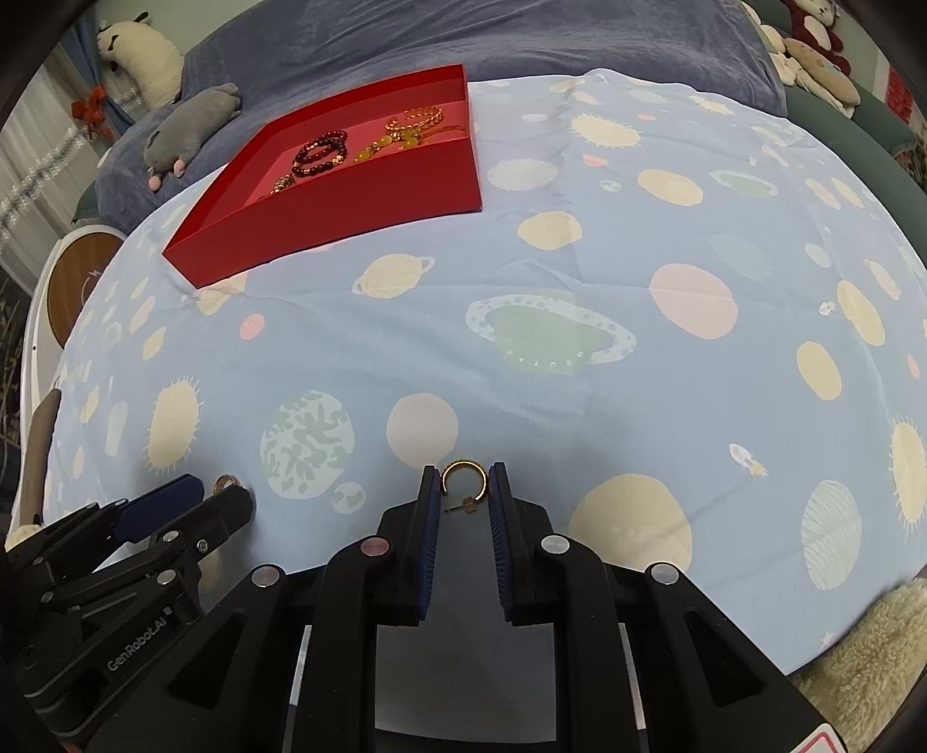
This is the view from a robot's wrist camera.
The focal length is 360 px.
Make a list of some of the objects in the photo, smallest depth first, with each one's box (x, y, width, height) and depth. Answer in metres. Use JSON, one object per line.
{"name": "red box", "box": [163, 65, 318, 223], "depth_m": 0.182}
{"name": "gold bracelet", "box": [353, 106, 90, 57], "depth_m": 0.260}

